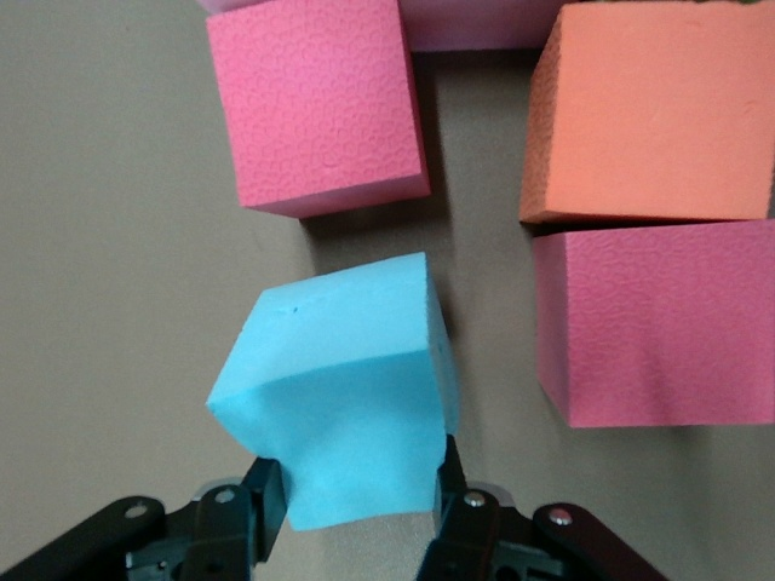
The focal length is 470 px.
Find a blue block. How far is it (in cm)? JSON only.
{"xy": [352, 387], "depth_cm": 11.9}
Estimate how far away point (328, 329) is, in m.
0.133
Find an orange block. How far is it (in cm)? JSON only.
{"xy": [654, 115], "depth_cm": 13.3}
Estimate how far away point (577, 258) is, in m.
0.140
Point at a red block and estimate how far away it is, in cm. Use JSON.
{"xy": [316, 102], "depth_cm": 14.3}
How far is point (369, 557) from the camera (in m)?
0.222
